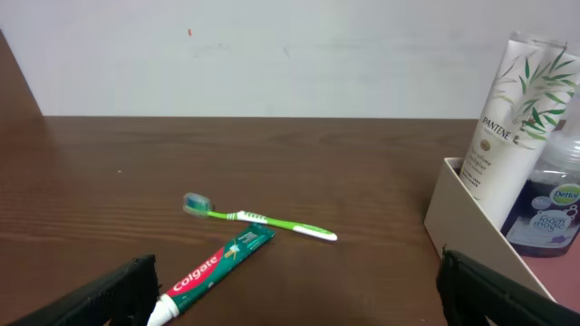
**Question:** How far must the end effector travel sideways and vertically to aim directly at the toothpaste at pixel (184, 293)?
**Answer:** 9.3 cm to the left and 14.0 cm down

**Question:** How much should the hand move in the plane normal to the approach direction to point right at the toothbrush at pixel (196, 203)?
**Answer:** 11.6 cm to the left and 12.8 cm down

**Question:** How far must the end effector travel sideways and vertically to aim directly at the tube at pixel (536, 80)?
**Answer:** 17.5 cm to the right and 3.4 cm up

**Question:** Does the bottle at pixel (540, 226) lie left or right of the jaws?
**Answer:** Right

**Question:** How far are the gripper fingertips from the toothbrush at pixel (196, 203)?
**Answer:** 28.6 cm

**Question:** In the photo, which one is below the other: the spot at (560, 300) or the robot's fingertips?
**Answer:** The spot at (560, 300)

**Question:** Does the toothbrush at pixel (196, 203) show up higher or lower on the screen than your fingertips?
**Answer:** Higher

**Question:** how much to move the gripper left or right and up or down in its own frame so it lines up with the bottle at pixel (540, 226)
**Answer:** 24.1 cm to the right and 10.7 cm down

